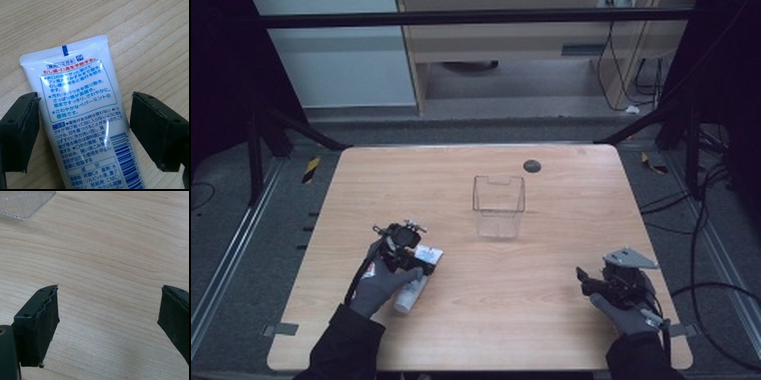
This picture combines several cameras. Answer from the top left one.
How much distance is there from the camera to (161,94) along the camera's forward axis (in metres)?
0.132

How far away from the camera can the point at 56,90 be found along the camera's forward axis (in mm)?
102

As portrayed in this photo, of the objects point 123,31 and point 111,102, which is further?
point 123,31

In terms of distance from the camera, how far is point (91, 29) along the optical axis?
0.126m

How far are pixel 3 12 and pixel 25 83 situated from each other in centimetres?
5.4

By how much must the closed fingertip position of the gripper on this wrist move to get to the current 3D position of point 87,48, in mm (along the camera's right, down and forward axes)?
(3, -37, 3)

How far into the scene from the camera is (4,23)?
11.2 cm

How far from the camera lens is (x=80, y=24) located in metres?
0.125

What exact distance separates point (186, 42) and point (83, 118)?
0.103 meters

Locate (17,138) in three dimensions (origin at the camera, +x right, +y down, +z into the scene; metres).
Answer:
(-0.029, 0.017, 0.061)

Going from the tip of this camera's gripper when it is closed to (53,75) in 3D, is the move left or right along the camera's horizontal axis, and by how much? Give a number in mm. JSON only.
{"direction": "left", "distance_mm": 18}

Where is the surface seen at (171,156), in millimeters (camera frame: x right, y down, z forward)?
(31, 26, 76)

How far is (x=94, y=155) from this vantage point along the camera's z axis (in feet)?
0.292

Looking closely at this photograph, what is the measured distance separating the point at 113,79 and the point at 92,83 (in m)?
0.014

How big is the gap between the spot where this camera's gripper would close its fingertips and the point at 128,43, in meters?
0.058

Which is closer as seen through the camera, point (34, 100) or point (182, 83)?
point (34, 100)

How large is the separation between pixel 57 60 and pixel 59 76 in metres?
0.012

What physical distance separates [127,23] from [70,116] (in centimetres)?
8.4

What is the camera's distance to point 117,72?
12.7cm

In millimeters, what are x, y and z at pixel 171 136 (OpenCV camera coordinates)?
(30, 17, 73)

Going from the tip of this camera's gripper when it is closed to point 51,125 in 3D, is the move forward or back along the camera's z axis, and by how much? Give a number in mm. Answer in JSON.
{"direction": "back", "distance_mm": 19}

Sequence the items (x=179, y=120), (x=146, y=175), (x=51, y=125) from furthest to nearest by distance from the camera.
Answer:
(x=146, y=175)
(x=51, y=125)
(x=179, y=120)

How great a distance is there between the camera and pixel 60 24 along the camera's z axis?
12.1 cm

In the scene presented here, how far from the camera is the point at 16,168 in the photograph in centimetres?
6.5

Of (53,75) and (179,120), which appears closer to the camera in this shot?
(179,120)

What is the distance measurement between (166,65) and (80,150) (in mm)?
92

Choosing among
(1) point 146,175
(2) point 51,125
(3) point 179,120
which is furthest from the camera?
(1) point 146,175
